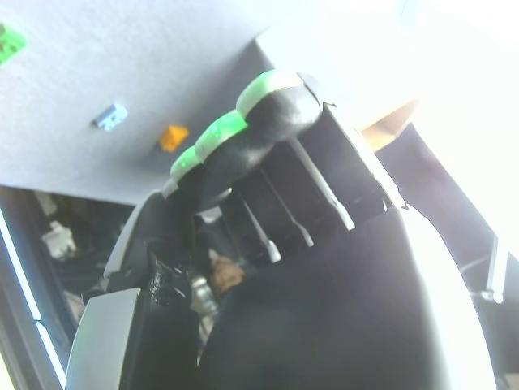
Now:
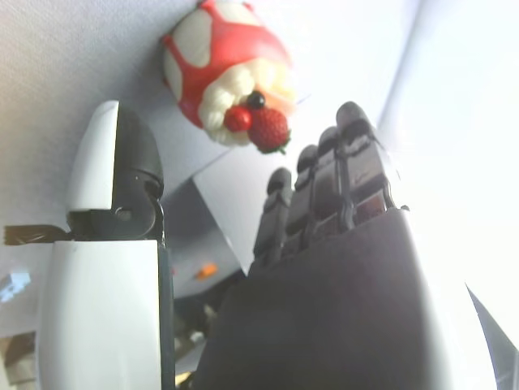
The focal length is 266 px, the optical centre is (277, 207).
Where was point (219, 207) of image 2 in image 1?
[277, 58]
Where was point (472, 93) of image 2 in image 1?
out of view
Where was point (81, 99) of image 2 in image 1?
out of view
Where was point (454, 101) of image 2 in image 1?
out of view
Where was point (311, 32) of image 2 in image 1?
out of view
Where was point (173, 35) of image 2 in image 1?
out of view
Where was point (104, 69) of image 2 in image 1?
out of view
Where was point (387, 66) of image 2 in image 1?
out of view
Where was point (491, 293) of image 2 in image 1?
[480, 192]
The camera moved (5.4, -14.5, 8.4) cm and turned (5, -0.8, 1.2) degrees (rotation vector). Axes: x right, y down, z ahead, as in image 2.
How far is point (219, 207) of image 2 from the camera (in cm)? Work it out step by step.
Match in image 1: (277, 58)
Lens distortion: small
Without the rotation = (277, 58) rotated by (-5, 0.8, -1.2) degrees = (278, 87)
Disparity in y = 87 - 207 = -120 px
Pixels from centre = 87 - 207 = -120 px
Depth = (focal length × move down - pixels from centre × move ahead) / disparity = (266 × (-14.5) - (-120) × 8.4) / (-120) = (-3857 - (-1008)) / (-120) = -2849 / (-120) = 23.7 cm
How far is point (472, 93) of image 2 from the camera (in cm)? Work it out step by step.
Match in image 1: out of view, so can't triangulate
Estimated depth ≈ 27.3 cm
